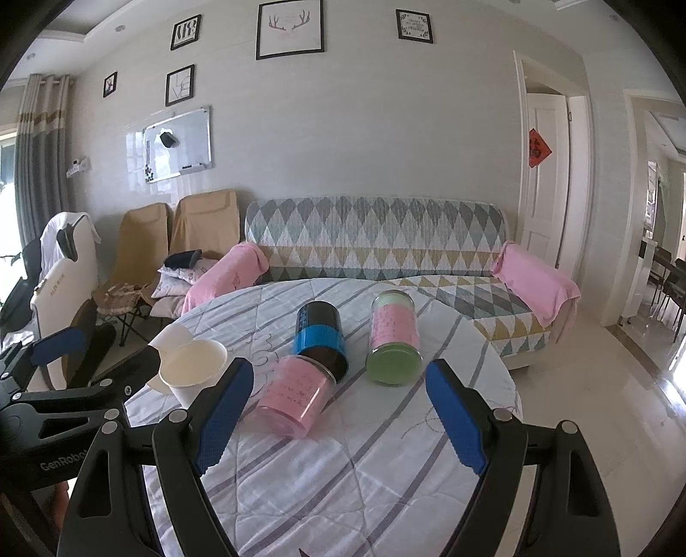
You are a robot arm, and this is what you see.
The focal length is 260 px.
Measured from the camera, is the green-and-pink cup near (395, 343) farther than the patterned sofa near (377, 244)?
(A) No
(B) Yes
(A) No
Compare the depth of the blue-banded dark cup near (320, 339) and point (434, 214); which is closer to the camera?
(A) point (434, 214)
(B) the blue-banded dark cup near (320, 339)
(B) the blue-banded dark cup near (320, 339)
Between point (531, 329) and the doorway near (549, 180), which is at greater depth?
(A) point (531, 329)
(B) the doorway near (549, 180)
(B) the doorway near (549, 180)
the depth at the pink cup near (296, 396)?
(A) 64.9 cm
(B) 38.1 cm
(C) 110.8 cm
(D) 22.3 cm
(D) 22.3 cm
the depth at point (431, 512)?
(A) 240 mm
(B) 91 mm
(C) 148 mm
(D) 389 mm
(C) 148 mm
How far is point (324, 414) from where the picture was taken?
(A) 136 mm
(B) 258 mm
(B) 258 mm
